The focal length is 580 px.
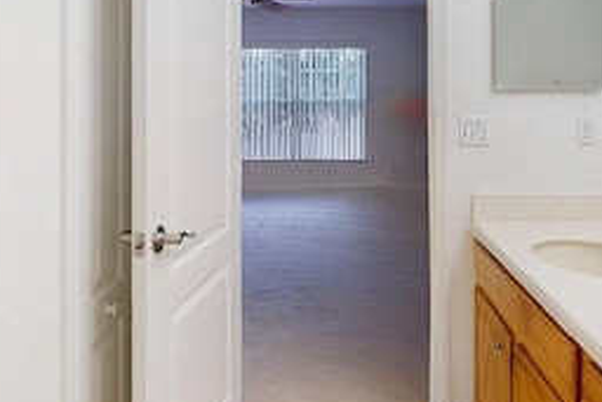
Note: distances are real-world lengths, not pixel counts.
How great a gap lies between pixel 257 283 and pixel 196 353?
2.58 m

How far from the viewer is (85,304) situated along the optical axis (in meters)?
1.39

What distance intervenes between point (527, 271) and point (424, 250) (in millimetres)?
3672

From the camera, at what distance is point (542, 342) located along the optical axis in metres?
1.41

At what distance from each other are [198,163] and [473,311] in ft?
3.85

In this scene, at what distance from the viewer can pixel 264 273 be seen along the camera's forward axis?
179 inches

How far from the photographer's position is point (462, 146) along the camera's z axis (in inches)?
82.3

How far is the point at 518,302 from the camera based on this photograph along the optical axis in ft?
5.25

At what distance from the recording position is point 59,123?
3.93 ft

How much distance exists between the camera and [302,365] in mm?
2933

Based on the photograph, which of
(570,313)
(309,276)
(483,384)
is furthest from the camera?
(309,276)

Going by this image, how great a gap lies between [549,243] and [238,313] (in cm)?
110

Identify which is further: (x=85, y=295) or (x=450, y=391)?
(x=450, y=391)

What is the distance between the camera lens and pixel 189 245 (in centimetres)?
160

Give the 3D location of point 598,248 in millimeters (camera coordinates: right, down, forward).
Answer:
(937, 133, 1812)

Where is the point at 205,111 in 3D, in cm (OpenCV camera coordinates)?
(-27, -27, 169)

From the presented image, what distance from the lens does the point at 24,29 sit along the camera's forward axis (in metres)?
1.04

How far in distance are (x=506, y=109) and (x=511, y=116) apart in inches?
1.2

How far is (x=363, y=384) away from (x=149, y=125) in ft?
5.93

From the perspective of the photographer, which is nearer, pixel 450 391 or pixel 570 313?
pixel 570 313

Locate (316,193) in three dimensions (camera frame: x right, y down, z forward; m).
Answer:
(0.24, -0.17, 8.07)

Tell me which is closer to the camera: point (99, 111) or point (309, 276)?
point (99, 111)

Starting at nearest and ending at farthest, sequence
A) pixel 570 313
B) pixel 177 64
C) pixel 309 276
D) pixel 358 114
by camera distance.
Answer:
pixel 570 313
pixel 177 64
pixel 309 276
pixel 358 114
